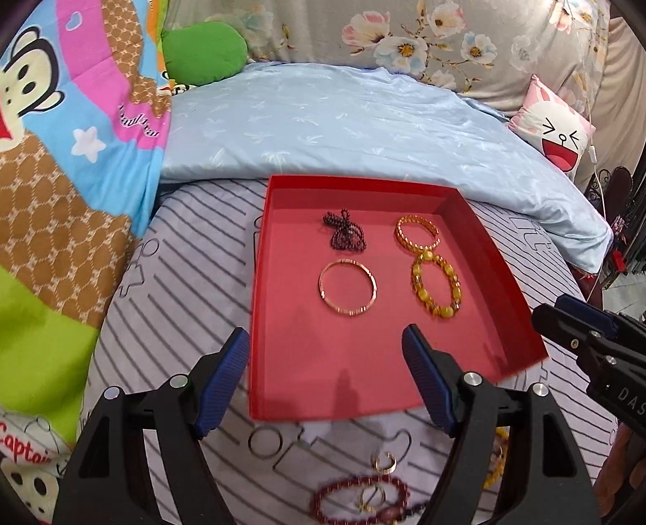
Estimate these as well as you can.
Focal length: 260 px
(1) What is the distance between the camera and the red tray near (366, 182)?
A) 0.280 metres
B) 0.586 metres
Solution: A
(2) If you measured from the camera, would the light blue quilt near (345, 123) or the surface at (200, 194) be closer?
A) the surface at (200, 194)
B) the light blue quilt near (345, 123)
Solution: A
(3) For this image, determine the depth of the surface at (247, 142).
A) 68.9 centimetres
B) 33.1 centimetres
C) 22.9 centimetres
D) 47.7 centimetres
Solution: B
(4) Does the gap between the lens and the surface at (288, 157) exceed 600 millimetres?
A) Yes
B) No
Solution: B
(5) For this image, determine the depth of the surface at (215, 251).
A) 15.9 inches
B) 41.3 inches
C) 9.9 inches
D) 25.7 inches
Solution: C
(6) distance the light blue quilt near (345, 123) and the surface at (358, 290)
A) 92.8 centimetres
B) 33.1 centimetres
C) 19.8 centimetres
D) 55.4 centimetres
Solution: B
